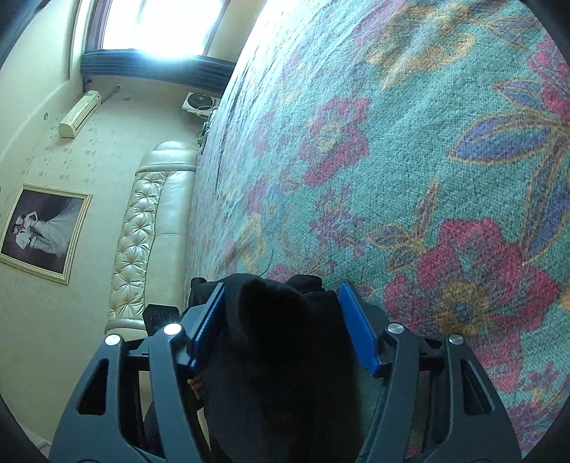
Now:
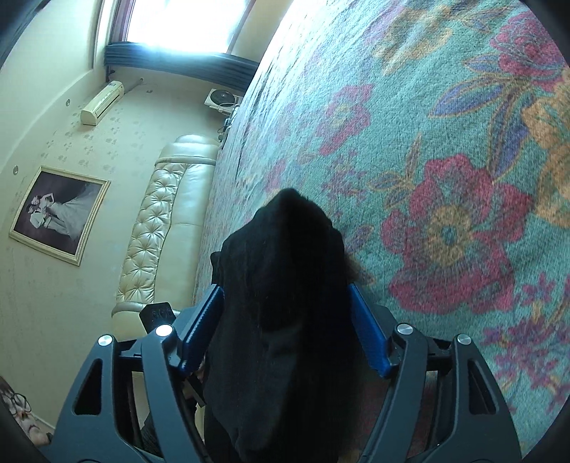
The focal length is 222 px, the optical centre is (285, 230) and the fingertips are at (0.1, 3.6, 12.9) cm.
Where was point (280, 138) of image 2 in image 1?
[258, 153]
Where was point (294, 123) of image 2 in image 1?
[273, 138]
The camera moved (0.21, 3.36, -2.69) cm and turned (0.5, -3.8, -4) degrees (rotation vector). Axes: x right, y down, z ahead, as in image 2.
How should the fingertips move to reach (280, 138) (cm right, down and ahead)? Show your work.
Same point in image 1: (258, 153)
Lens distortion: too large to triangulate
Depth by eye ≈ 31.0 cm
Right of the camera ≈ -0.7 cm
Down from the camera ≈ -13.6 cm
Offset = (right, down, depth) - fingertips = (-0.7, -13.6, 31.0) - (0.1, 3.6, 12.9) = (-0.8, -17.2, 18.1) cm
If I closed now, would that point be between the fingertips? no
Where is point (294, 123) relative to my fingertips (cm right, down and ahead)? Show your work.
Same point in image 1: (273, 138)
Lens distortion: too large to triangulate
Depth by eye ≈ 26.9 cm
Right of the camera ≈ 1.2 cm
Down from the camera ≈ -14.1 cm
Offset = (right, down, depth) - fingertips = (1.2, -14.1, 26.9) - (0.1, 3.6, 12.9) = (1.1, -17.7, 14.0) cm
If I closed now, would that point be between the fingertips? no
